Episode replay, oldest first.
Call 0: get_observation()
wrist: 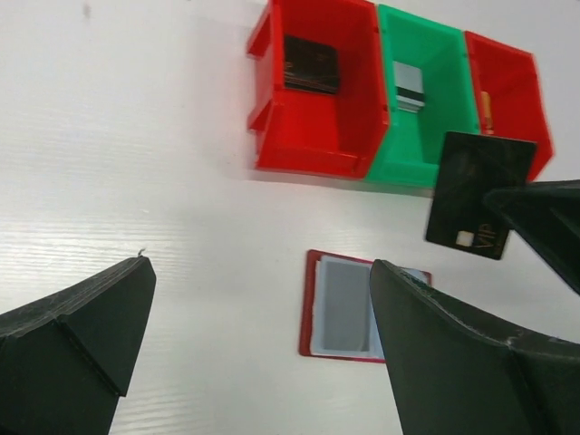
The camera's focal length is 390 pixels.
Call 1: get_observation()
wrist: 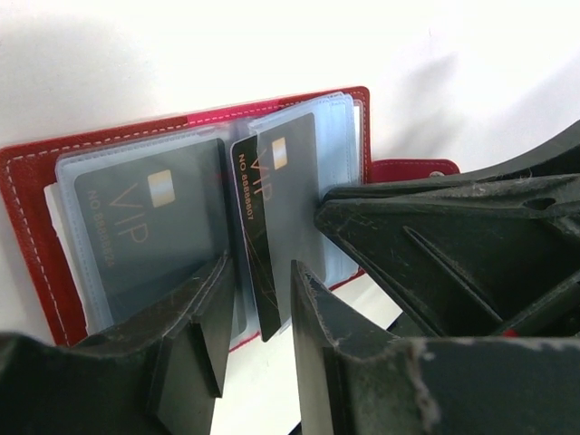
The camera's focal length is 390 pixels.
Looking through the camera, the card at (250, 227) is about 15cm away.
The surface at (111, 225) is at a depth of 12cm.
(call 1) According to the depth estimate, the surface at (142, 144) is 12cm from the camera.
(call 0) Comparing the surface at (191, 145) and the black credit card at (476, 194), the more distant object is the surface at (191, 145).
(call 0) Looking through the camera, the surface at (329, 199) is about 43cm away.
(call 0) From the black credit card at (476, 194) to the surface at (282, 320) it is 20cm.
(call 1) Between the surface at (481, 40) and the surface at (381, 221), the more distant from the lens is the surface at (481, 40).
